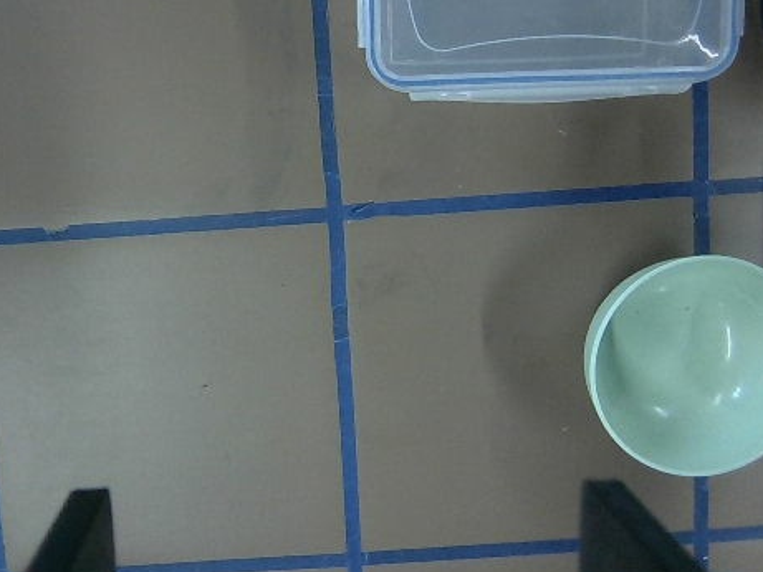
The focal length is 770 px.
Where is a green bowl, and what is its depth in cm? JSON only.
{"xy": [699, 341], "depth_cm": 50.6}
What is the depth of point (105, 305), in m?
0.51
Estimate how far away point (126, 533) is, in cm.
53.0
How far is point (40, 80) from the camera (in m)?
0.49
